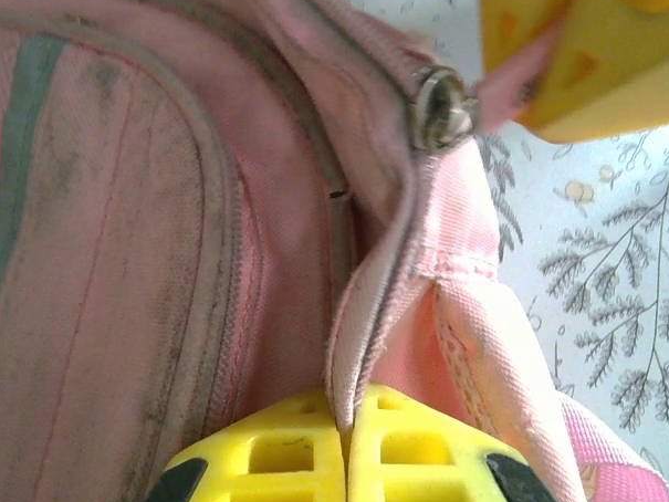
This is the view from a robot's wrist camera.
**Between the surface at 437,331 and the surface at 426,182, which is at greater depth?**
The surface at 437,331.

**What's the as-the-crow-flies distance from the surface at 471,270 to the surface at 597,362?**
Roughly 4.6 inches.

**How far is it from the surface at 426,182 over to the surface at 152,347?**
Roughly 2.5 inches.

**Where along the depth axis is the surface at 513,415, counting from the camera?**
Roughly 3.3 inches.

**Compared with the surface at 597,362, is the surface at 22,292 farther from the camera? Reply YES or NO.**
NO.

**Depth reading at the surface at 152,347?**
Roughly 3.5 inches.

